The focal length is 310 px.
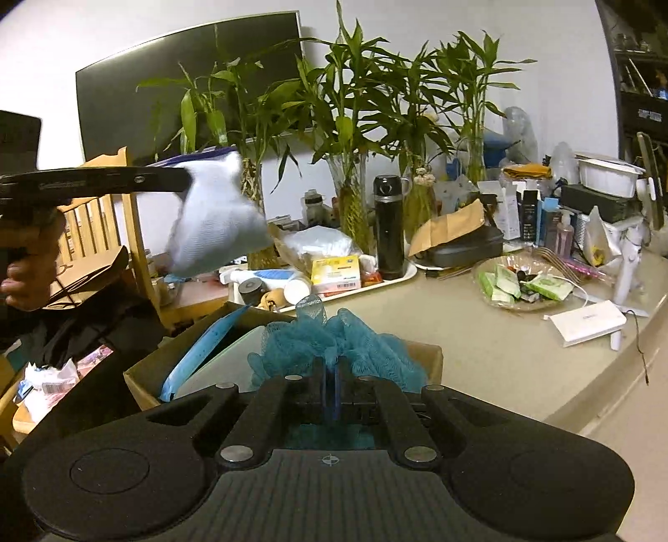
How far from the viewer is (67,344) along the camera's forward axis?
527 mm

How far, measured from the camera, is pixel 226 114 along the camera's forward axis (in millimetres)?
604

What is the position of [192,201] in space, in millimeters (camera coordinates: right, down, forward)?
(-98, -64, 203)

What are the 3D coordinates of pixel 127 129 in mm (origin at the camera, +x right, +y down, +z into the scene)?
(-790, -629, 918)

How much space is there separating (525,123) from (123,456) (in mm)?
1816

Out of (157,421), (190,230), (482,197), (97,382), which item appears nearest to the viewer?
(157,421)

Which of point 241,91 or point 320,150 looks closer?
point 241,91

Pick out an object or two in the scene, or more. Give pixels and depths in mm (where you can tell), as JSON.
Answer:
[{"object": "black flask", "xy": [388, 227], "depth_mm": 683}, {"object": "beige table", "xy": [479, 346], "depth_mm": 488}, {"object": "teal mesh bath sponge", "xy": [334, 341]}, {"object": "wooden chair", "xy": [104, 217], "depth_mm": 708}, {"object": "open cardboard box", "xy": [175, 358]}, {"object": "white box", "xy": [589, 321], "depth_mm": 427}]

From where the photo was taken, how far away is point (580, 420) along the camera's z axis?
14.94 inches

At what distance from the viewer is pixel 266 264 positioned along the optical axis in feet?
2.596

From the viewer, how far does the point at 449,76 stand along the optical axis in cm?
71.4

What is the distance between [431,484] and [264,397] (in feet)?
0.167

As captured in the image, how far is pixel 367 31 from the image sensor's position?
1037 millimetres

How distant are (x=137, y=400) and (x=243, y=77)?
58.5cm

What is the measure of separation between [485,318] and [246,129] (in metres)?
0.645

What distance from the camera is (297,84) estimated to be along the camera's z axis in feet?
1.919

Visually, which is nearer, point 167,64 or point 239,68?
point 239,68

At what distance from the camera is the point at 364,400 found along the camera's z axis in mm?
91
